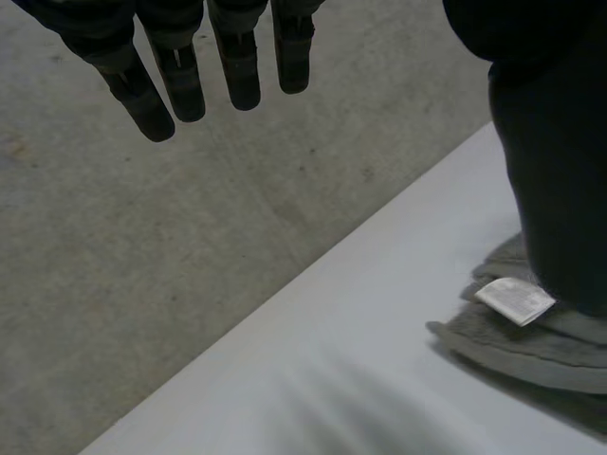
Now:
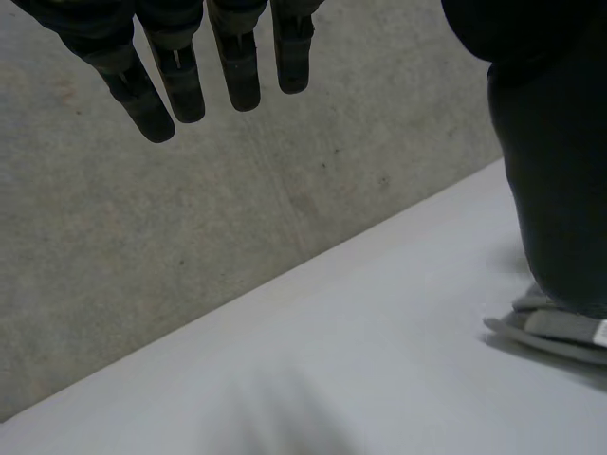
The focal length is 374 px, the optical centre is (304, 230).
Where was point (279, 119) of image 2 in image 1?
[246, 131]
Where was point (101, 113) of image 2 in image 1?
[59, 161]
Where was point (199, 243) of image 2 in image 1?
[188, 274]
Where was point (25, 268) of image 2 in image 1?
[10, 339]
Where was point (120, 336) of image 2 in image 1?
[126, 386]
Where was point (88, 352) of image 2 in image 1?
[95, 410]
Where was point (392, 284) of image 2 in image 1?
[393, 285]
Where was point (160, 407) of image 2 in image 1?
out of view
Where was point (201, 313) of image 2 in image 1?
[205, 346]
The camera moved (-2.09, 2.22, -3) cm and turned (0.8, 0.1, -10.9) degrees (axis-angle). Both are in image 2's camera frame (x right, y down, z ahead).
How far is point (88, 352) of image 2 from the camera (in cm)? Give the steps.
In image 1: (95, 410)
Lens distortion: small
With the camera's turn undone = (95, 410) rotated by (-0.8, -0.1, 10.9) degrees = (62, 373)
Shift in x = 62 - 88 = -26 px
Pixels from centre = 62 - 304 = -242 px
Depth = (focal length · move right - pixels from centre · move ahead) / shift = (374 · (-2.09) - (-242) · (-3)) / (-26) = (-781.66 - 726) / (-26) = -1507.66 / (-26) = 58.0 cm
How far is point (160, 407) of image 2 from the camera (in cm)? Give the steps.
In image 1: out of view, so can't triangulate
Depth by eye ≈ 40.9 cm
